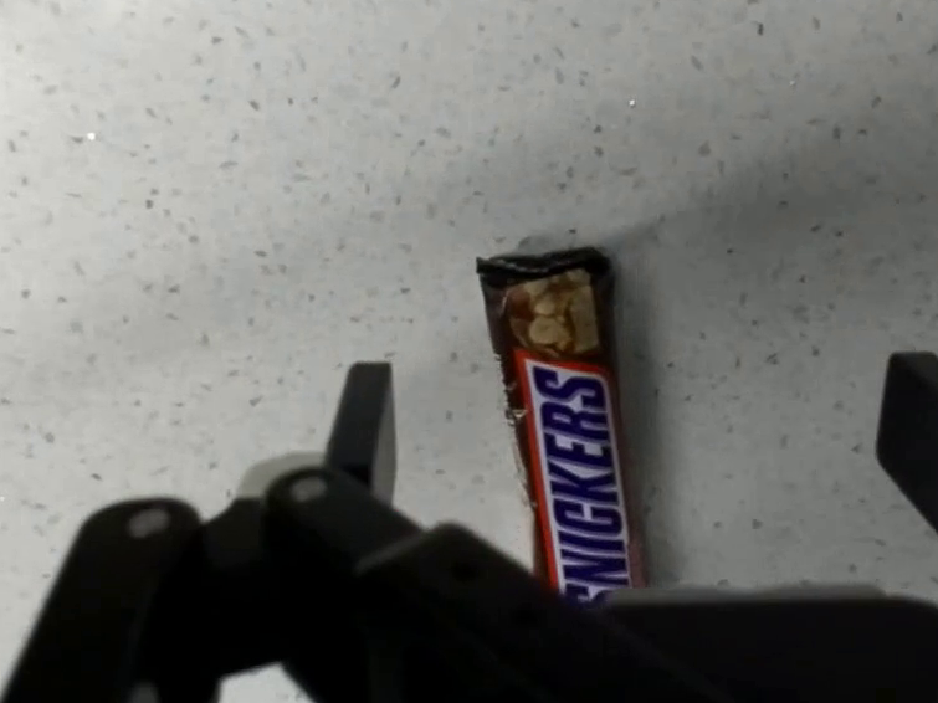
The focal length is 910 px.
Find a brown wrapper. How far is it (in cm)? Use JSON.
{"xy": [543, 290], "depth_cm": 22.5}
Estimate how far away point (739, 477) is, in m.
0.262
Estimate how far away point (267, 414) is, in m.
0.254
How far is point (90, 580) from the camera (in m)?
0.096
